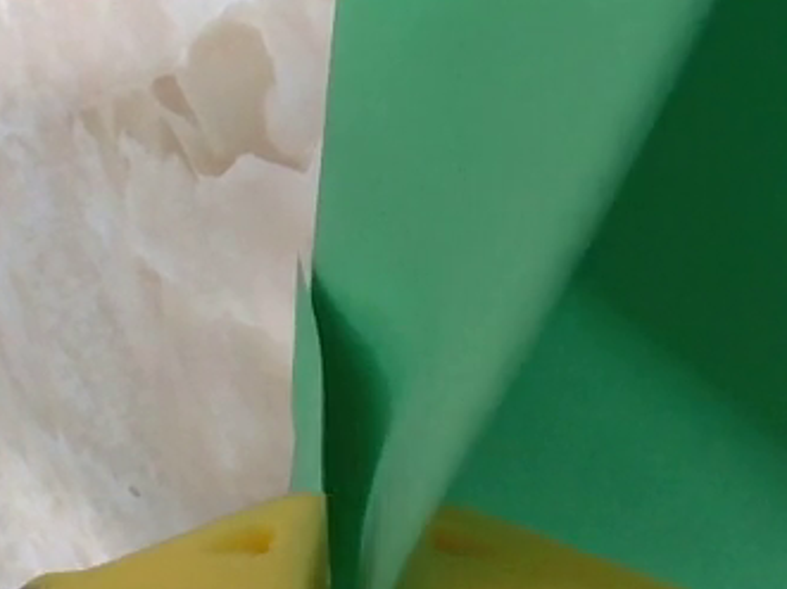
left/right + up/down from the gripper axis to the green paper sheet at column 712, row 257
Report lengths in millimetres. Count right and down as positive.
38, -22
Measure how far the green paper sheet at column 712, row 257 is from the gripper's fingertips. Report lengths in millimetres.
47
